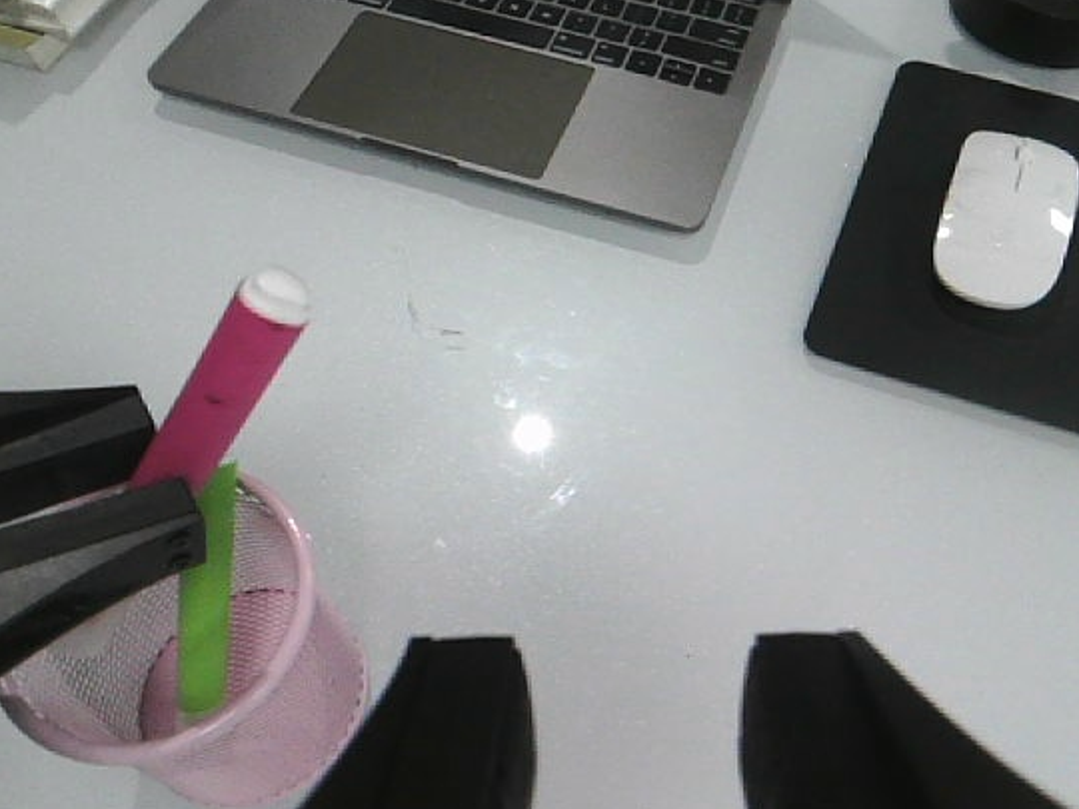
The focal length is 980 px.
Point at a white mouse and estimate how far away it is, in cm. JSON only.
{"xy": [1004, 236], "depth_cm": 45.1}
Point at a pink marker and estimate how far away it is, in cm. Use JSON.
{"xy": [266, 316], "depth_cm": 20.3}
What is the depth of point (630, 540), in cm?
40.0
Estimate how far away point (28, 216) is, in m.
0.48
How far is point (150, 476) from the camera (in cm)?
22.8
